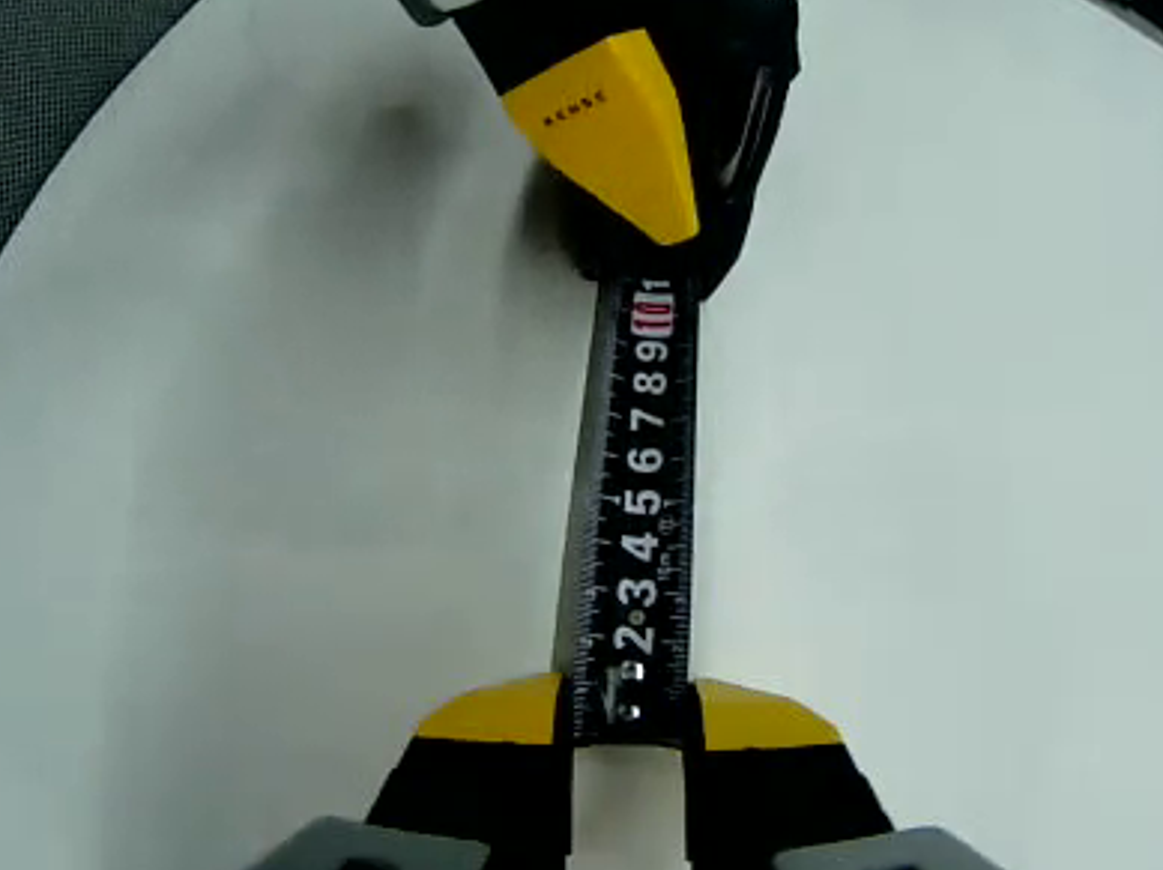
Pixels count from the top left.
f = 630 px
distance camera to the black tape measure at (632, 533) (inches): 5
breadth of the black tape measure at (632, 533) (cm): 2
